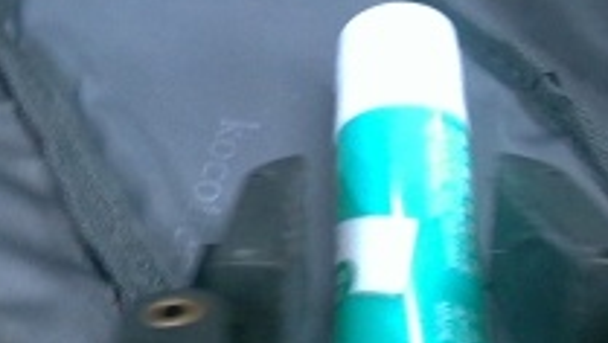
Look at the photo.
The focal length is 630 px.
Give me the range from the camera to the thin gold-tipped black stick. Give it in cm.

not in the image

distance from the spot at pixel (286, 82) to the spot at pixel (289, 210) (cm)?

6.6 centimeters

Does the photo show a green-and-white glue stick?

yes

